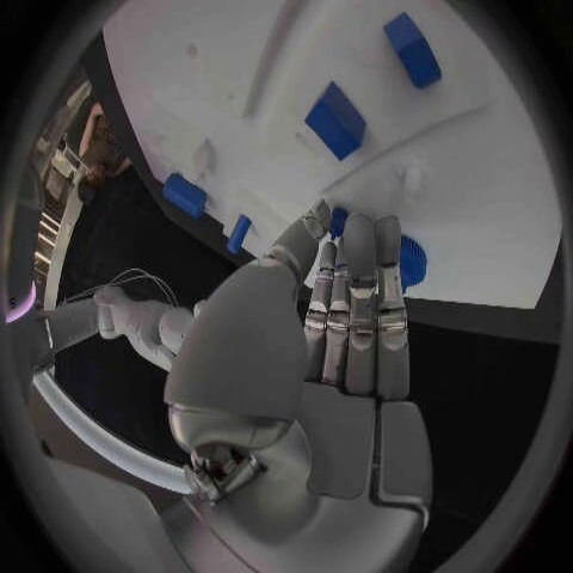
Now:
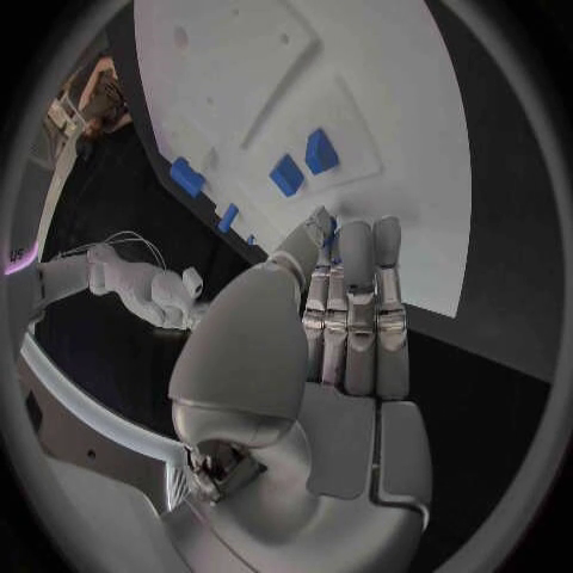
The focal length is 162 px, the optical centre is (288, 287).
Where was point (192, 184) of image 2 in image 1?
[192, 202]
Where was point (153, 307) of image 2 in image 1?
[162, 351]
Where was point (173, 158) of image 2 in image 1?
[166, 175]
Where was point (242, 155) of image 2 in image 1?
[249, 135]
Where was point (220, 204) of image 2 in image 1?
[227, 220]
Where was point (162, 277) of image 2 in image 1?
[172, 315]
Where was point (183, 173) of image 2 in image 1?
[178, 191]
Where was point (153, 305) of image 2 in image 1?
[162, 348]
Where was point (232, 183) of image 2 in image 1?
[238, 187]
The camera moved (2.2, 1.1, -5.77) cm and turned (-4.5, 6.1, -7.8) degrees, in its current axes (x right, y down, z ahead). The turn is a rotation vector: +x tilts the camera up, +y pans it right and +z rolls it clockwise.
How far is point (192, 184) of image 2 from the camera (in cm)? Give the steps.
Same point in image 1: (192, 202)
Lens distortion: too large to triangulate
Depth by eye ≈ 22.3 cm
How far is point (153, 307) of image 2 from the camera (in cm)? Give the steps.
Same point in image 1: (162, 351)
Lens distortion: too large to triangulate
Depth by eye ≈ 29.2 cm
